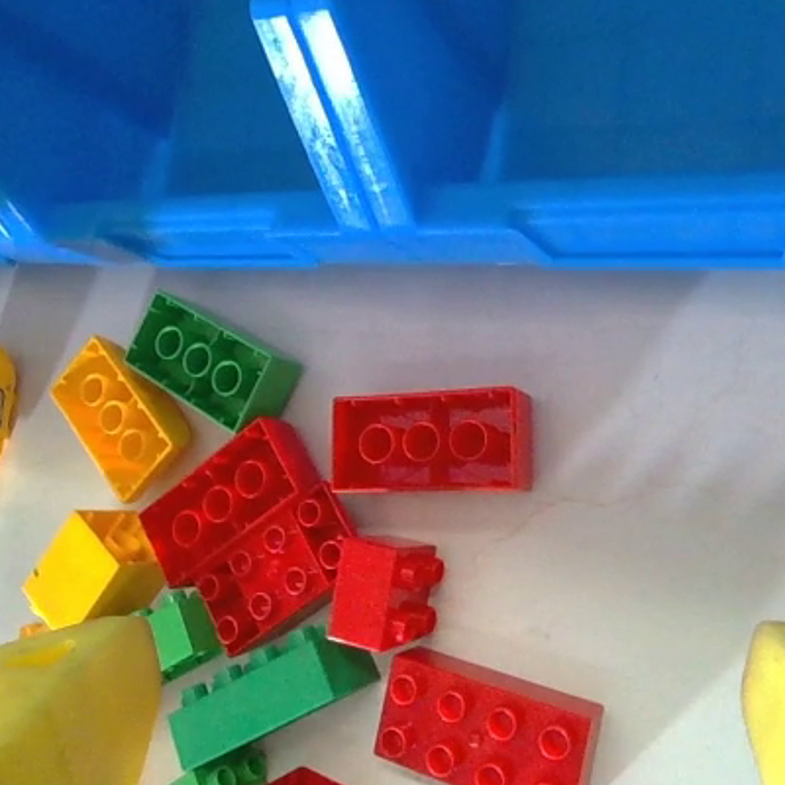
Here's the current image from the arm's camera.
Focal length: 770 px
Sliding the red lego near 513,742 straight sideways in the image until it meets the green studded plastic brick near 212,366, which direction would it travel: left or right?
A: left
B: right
A

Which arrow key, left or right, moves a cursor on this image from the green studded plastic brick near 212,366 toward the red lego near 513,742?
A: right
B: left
A

